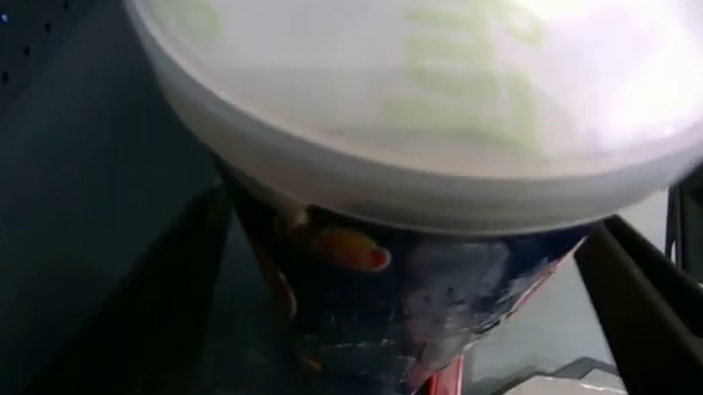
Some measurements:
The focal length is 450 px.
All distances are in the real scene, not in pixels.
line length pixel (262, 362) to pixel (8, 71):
262 millimetres
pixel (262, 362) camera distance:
224 millimetres
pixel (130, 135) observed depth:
301 millimetres
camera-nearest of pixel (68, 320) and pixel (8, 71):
pixel (68, 320)
